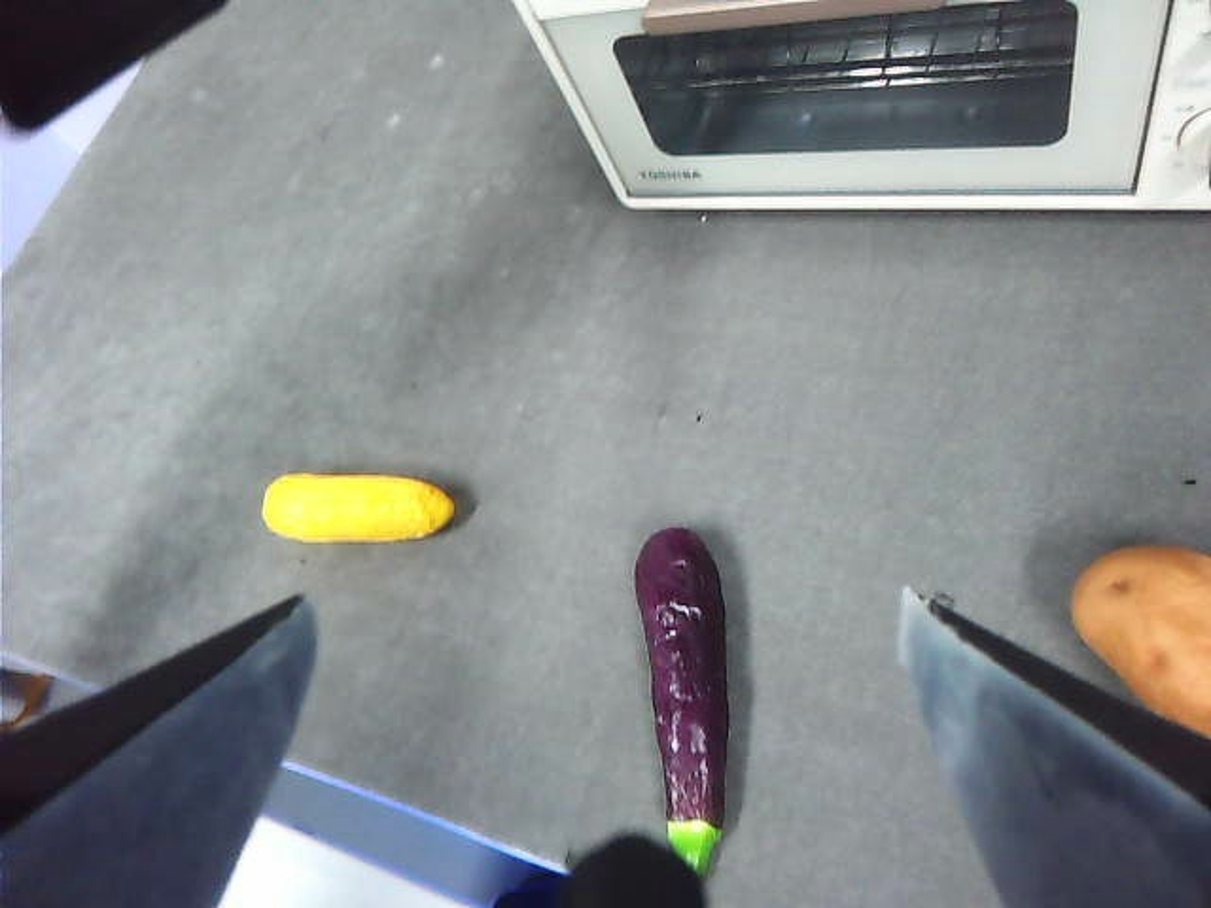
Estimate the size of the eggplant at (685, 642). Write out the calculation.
Actual size ~ 15.4 cm
Edges: (670, 528), (713, 847)
Apparent size = sqrt((713 - 670)**2 + (847 - 528)**2) = 322 px
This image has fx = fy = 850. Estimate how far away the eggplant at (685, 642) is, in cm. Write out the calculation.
Depth = focal length * actual size / apparent size = 850 * 15.4 / 322 = 40.7 cm
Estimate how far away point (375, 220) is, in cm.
69.3
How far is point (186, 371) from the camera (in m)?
0.693
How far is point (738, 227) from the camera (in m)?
0.563
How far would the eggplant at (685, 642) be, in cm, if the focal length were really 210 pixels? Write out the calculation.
Depth = focal length * actual size / apparent size = 210 * 15.4 / 322 = 10.0 cm
